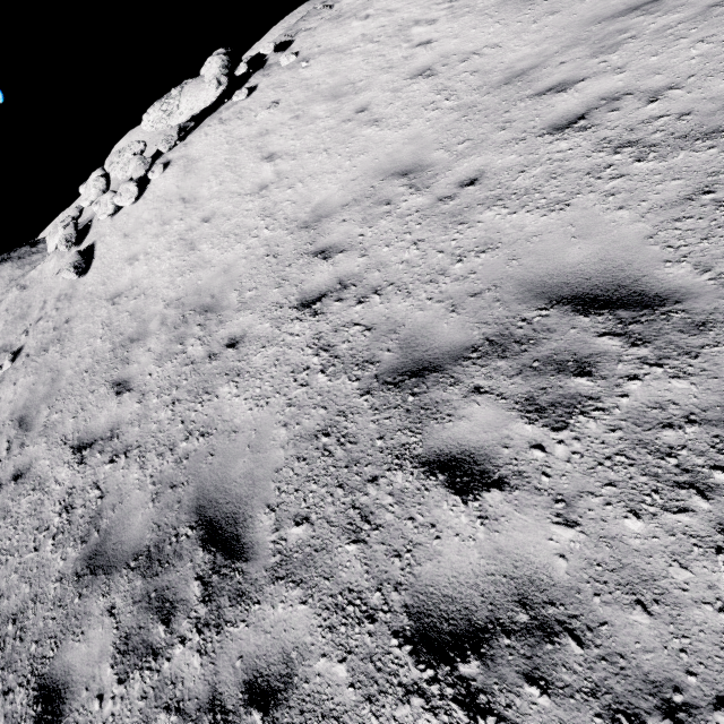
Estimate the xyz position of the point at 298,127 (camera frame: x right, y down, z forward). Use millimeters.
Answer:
(-1502, -5517, 8508)

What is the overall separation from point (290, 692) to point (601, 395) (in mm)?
2976

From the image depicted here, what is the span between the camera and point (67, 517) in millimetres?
4785

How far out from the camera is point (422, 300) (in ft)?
13.9

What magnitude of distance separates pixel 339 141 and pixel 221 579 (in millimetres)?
7836

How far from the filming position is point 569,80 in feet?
17.2

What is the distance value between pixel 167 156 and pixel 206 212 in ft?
13.3

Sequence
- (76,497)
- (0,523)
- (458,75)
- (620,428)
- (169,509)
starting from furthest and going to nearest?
(458,75)
(0,523)
(76,497)
(169,509)
(620,428)

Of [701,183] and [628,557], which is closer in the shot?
[628,557]

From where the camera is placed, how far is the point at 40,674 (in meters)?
3.43

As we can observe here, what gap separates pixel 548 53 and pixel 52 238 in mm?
14254

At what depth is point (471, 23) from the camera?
7488mm

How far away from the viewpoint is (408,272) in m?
4.63

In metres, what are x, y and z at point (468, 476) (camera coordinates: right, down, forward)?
(0.81, 0.87, 2.73)

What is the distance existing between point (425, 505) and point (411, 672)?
988 millimetres

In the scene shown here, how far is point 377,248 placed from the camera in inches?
205

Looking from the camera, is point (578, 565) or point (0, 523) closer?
point (578, 565)

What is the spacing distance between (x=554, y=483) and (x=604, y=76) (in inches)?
223

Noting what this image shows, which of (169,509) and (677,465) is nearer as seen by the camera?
(677,465)

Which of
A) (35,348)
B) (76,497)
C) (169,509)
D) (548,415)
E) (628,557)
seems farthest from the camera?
(35,348)

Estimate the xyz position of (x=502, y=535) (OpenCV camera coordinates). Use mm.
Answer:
(930, 1147, 2391)

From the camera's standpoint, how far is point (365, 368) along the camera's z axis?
157 inches

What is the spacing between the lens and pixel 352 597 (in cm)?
259
